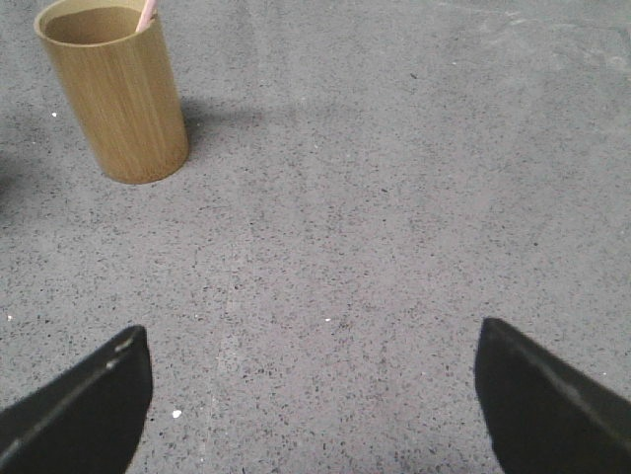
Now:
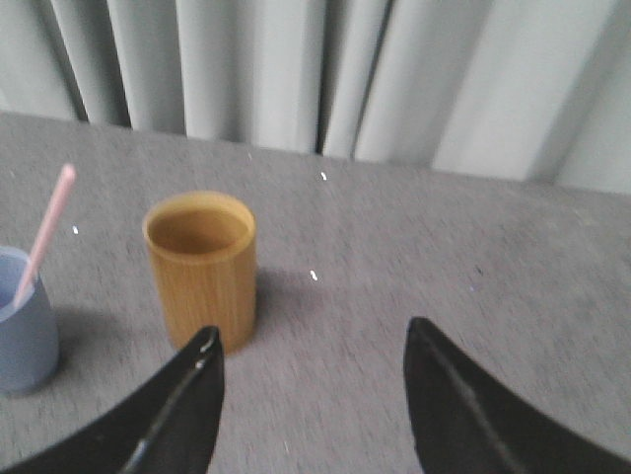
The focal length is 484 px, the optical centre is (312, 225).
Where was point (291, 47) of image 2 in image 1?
out of view
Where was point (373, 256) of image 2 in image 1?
[304, 75]
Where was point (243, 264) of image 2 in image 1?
[149, 51]
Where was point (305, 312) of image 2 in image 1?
[238, 131]
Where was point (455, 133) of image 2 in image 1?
out of view
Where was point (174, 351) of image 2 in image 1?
[105, 178]
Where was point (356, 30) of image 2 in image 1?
out of view
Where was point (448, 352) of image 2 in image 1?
on the gripper
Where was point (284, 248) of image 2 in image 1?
[211, 78]
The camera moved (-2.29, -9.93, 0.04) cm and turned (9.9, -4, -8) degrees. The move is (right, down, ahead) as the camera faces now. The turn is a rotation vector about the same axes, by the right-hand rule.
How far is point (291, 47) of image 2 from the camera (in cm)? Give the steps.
In image 1: out of view, so can't triangulate
Depth by eye ≈ 59.3 cm
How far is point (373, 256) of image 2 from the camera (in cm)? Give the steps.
In image 1: (304, 75)
Lens distortion: small
Corrected for the turn = (304, 75) rotated by (-9.9, 4, 8) degrees = (352, 165)
Disparity in y = 165 - 256 = -91 px
Pixels from centre = 165 - 225 = -60 px
Depth = (focal length · move down - pixels from centre · move ahead) / disparity = (484 · (-9.93) - (-60) · 0.04) / (-91) = (-4806.12 - (-2.4)) / (-91) = -4803.72 / (-91) = 52.8 cm
